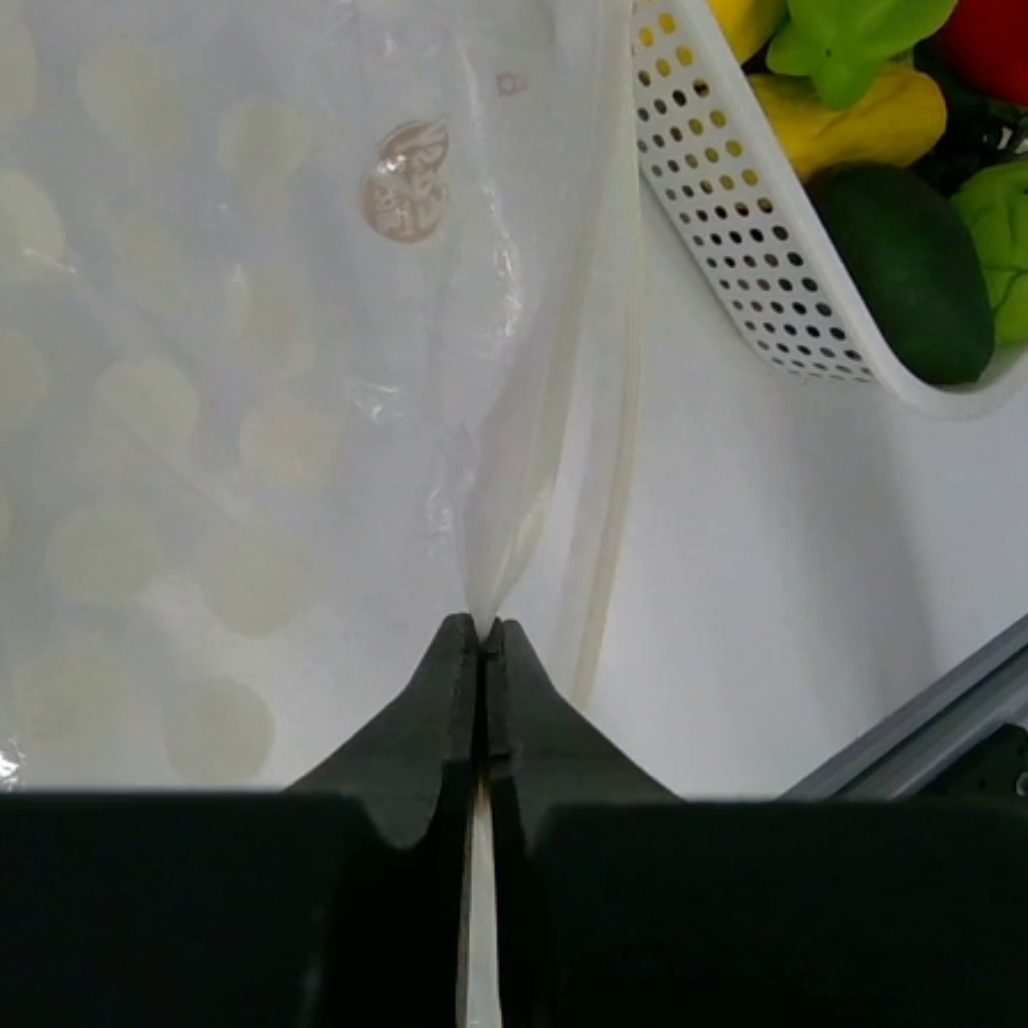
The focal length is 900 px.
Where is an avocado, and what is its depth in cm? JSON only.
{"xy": [900, 239], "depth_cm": 31.5}
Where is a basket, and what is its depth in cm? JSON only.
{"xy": [717, 170], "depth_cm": 32.3}
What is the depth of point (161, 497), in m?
0.287
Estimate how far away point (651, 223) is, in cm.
37.3
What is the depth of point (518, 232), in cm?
33.7
